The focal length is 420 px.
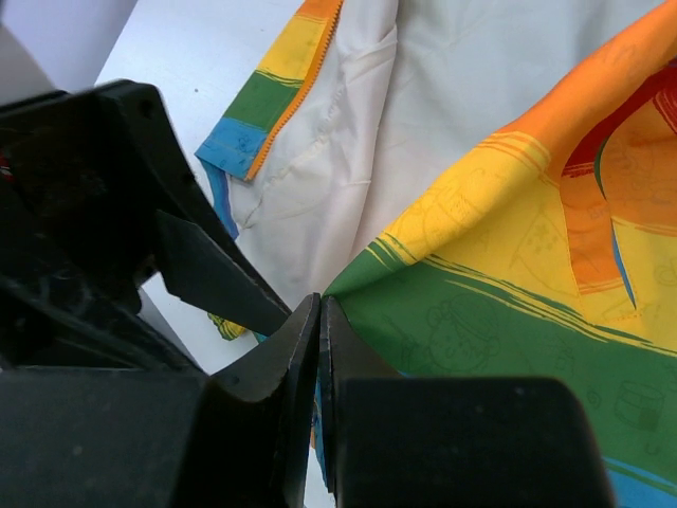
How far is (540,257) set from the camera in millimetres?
202

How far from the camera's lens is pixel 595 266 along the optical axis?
201 mm

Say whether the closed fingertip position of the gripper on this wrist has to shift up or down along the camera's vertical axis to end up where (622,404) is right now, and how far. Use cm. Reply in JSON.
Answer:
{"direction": "down", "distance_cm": 4.8}

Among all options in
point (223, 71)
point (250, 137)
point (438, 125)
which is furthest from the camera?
point (223, 71)

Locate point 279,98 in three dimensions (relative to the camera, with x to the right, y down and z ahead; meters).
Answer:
(-0.052, -0.144, 0.368)

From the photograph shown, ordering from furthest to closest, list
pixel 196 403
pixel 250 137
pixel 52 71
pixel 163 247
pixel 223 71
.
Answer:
pixel 52 71 > pixel 223 71 > pixel 250 137 > pixel 163 247 > pixel 196 403

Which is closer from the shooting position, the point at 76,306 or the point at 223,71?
the point at 76,306

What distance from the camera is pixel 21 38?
21.93 inches

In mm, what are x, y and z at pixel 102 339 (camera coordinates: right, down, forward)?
(-79, 26, 136)

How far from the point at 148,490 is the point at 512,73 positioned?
0.953 ft

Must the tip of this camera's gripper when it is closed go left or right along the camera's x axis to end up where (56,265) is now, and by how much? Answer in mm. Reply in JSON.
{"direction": "left", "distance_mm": 85}

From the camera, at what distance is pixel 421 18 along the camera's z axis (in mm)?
293

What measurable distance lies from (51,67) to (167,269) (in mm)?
588

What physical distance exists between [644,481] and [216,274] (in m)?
0.202

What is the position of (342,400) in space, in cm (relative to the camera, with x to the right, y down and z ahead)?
(0.0, 1.1, 3.3)

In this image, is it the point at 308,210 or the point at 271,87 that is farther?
the point at 271,87

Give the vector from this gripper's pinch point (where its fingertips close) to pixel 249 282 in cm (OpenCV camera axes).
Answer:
(-3.2, -0.7, 3.0)

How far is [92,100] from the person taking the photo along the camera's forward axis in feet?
0.517

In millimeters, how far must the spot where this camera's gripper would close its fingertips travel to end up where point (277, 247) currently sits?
179

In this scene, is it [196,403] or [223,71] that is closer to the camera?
[196,403]

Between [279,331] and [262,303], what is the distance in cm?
8.0

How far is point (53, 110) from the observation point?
0.145 m

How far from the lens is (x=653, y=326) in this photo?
187mm

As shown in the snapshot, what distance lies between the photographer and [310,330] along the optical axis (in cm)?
10.7

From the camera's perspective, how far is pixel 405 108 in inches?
11.77

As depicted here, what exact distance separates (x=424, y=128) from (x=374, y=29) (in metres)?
0.083

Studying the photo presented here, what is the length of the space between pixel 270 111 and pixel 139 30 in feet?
1.160
